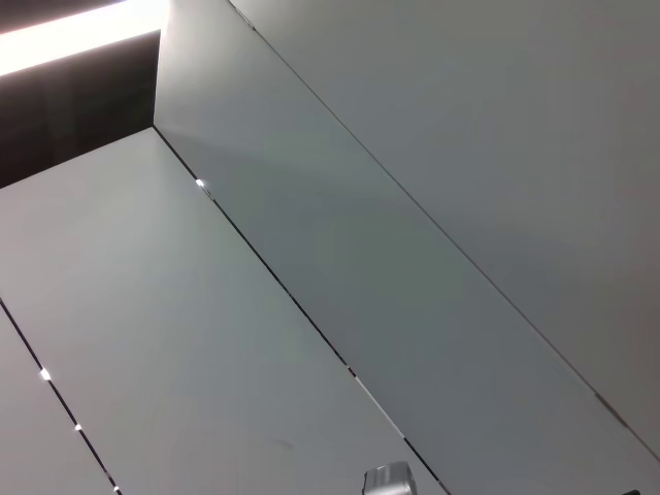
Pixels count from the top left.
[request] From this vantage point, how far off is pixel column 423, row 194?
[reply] Approx. 74.6 cm
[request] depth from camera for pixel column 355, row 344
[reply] Approx. 102.4 cm
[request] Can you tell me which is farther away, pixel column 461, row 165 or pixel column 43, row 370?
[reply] Pixel column 43, row 370
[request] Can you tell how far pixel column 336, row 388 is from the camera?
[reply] Approx. 104.6 cm
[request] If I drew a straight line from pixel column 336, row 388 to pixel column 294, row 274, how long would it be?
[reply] Approx. 20.4 cm
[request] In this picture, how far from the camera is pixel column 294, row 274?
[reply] Approx. 107.4 cm
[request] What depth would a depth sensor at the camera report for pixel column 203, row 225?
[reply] Approx. 114.9 cm
